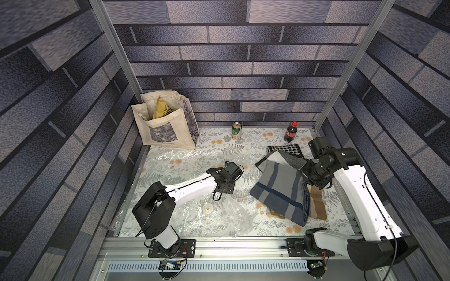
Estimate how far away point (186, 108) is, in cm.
101.6
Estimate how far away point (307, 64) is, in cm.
92.9
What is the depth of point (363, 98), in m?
0.843
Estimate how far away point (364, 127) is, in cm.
83.7
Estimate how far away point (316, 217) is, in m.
0.812
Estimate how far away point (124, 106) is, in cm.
92.5
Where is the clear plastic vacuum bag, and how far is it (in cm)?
(230, 212), 85.6 cm
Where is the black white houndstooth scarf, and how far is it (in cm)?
(294, 149), 105.9 cm
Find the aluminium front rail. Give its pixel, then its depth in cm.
(219, 248), 77.3 cm
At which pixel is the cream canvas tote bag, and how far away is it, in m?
(178, 129), 1.008 m
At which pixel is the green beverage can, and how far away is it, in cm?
(237, 127), 108.8 cm
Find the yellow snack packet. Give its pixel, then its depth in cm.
(161, 109), 99.7 cm
